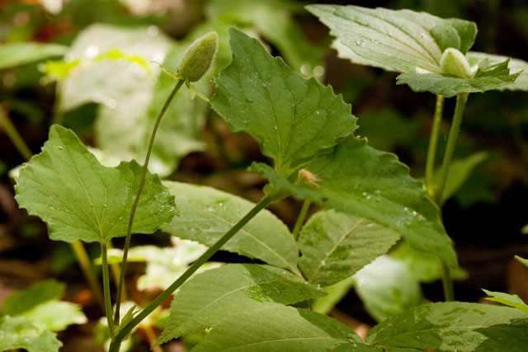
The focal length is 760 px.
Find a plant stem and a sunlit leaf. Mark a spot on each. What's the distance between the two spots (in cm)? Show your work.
Plant stem: pixel (137, 198), depth: about 18.8 cm
Sunlit leaf: pixel (88, 193), depth: about 19.4 cm
Gap in the image plane: about 1.3 cm
Depth gap = 19.4 - 18.8 = 0.6 cm
Total distance = sqrt(gap in the image plane^2 + depth gap^2) = sqrt(1.3^2 + 0.6^2) = 1.4 cm
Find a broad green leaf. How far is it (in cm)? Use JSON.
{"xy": [372, 193], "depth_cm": 17.8}
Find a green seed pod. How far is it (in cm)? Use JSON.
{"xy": [198, 57], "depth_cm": 19.3}
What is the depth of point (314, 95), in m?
0.191
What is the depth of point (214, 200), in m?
0.231
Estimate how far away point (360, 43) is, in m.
0.204
